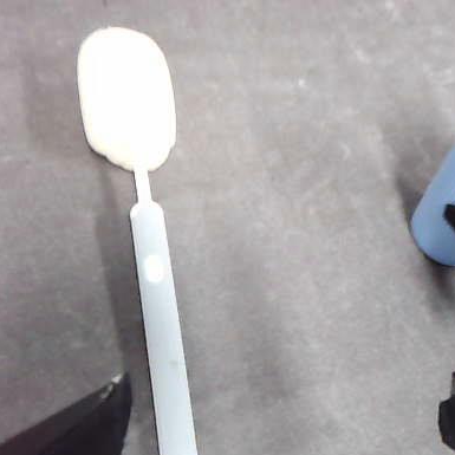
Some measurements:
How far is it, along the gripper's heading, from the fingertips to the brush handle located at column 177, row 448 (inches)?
About 4.4 in.
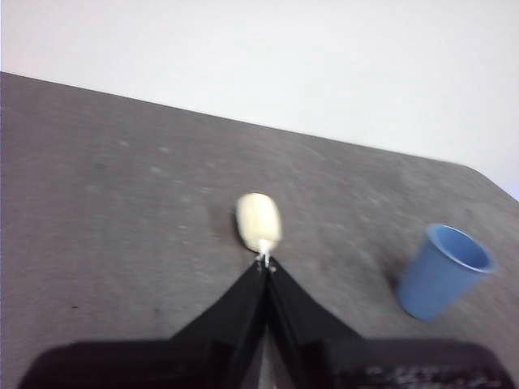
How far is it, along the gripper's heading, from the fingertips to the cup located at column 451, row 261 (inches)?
About 9.8 in.
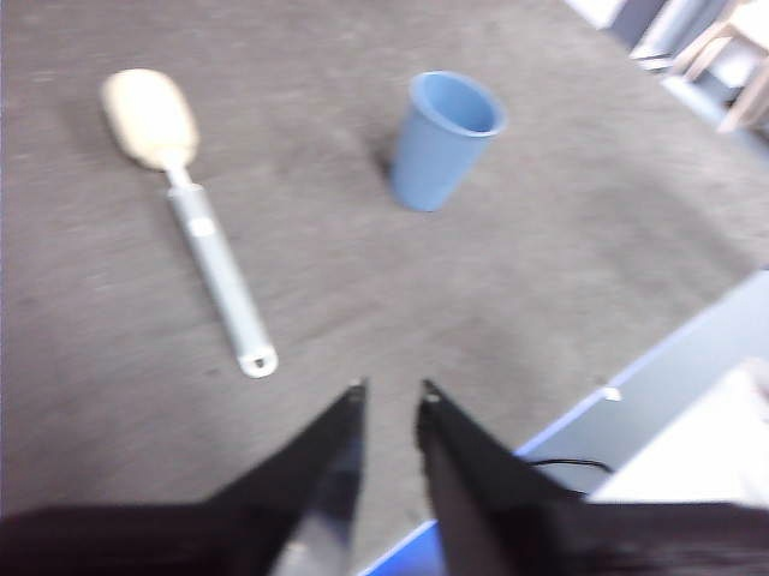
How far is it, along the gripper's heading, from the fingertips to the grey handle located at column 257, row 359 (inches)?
About 8.5 in.
